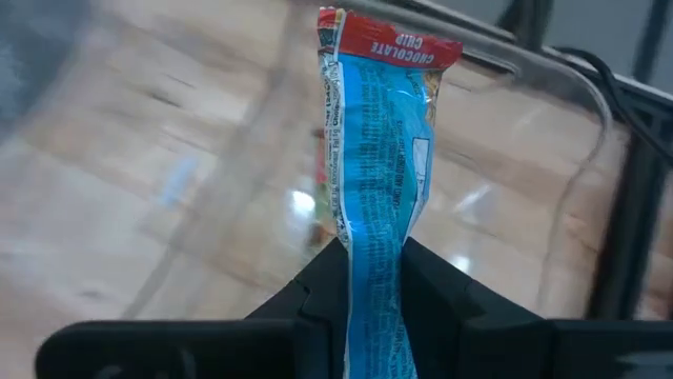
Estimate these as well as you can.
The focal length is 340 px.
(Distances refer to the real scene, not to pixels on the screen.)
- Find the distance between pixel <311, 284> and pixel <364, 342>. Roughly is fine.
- approx. 3 centimeters
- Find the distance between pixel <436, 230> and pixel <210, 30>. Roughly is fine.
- approx. 26 centimeters
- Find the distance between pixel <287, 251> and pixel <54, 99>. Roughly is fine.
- approx. 23 centimeters
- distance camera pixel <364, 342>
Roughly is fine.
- approx. 9 centimeters
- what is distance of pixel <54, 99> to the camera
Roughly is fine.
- approx. 28 centimeters
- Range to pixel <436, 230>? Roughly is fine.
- approx. 26 centimeters
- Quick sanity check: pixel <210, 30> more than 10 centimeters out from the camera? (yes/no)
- yes
